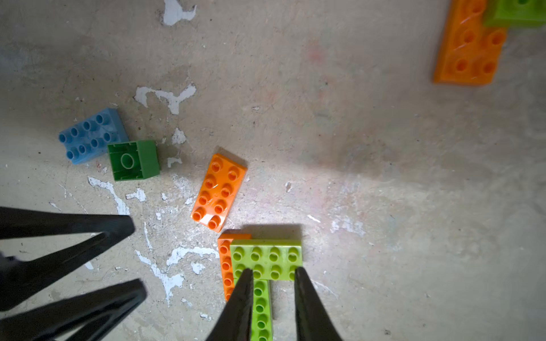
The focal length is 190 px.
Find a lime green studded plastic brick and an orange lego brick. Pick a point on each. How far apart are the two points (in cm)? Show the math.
Lime green studded plastic brick: at (272, 257), depth ≈ 16.5 cm
Orange lego brick: at (224, 176), depth ≈ 17.0 cm
Difference across the image ≈ 7.7 cm
Depth difference = 17.0 - 16.5 = 0.5 cm
Distance = √(difference across the image² + depth difference²) = √(7.7² + 0.5²) = 7.7 cm
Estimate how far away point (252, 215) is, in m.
0.184
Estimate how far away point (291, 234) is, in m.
0.181
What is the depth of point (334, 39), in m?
0.147
